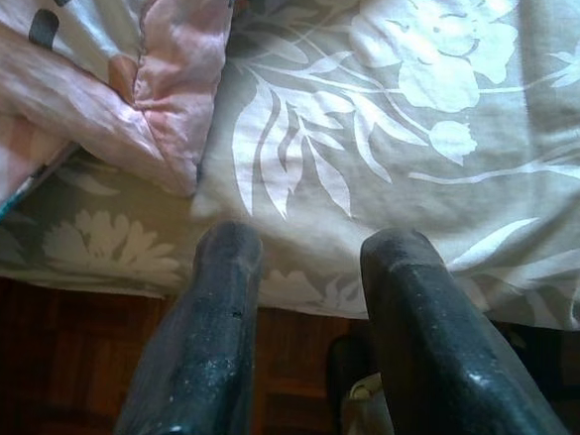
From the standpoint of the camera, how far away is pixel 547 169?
256 millimetres

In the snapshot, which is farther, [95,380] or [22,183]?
[95,380]

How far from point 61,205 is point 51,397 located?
0.692m

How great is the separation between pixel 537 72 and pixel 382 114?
10.4cm

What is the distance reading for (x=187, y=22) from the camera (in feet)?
0.722

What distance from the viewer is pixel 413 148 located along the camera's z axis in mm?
268

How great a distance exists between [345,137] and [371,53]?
6.3 centimetres

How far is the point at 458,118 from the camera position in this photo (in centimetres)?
26.7

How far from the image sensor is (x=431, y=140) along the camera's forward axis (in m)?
0.267

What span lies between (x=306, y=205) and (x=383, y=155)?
6.1 centimetres

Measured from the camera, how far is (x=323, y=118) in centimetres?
27.4

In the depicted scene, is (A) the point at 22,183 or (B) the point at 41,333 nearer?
(A) the point at 22,183

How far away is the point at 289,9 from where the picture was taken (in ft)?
0.934

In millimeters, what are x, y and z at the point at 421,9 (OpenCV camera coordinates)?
(91, -144, 279)

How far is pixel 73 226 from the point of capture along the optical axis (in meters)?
0.290

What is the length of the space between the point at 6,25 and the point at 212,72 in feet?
0.347

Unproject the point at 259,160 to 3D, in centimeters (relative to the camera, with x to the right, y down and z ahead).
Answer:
(-2.1, -3.9, 27.0)

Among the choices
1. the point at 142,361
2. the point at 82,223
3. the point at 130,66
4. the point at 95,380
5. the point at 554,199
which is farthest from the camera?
the point at 95,380

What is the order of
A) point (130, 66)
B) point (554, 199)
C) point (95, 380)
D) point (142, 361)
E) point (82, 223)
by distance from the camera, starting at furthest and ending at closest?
point (95, 380) > point (82, 223) > point (554, 199) > point (130, 66) > point (142, 361)

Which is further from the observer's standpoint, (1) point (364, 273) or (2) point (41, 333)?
(2) point (41, 333)

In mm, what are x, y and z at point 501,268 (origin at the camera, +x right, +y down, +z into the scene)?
(139, 33, 264)

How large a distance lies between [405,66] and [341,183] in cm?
9.2

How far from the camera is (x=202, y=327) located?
60mm
